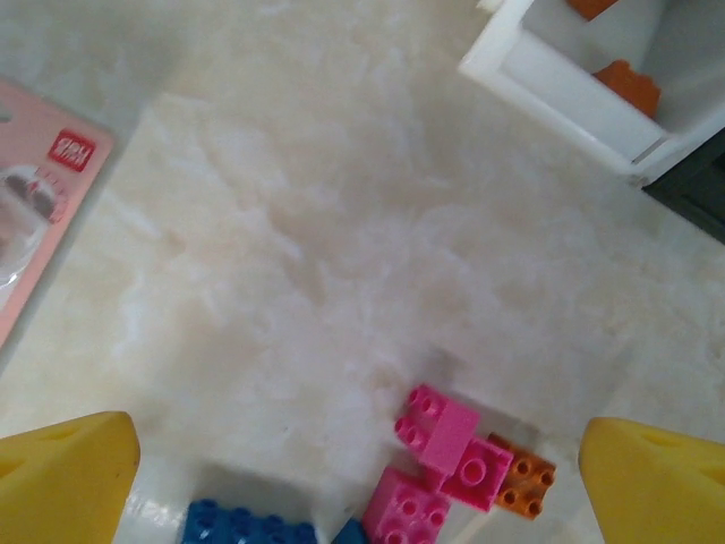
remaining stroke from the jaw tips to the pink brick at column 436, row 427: 0.08 m
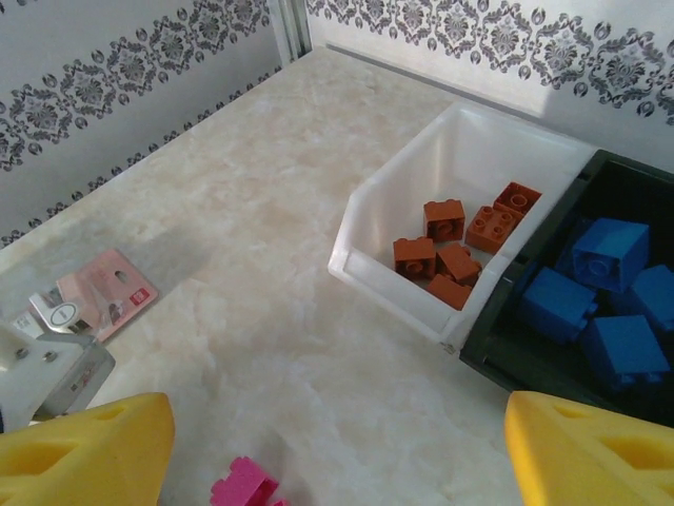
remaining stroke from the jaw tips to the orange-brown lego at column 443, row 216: 0.26 m
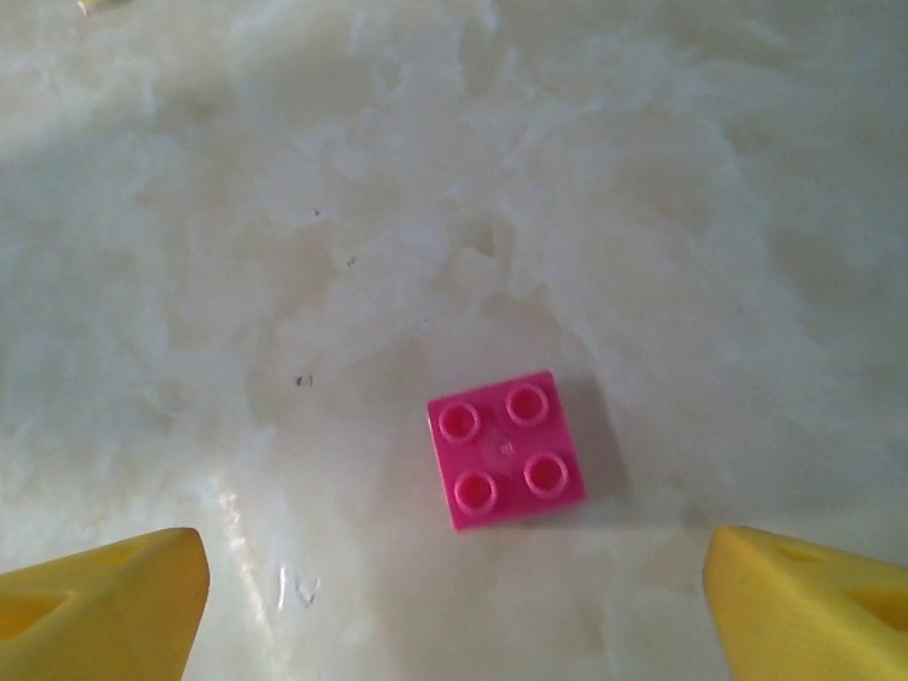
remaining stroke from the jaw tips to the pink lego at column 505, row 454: 0.04 m
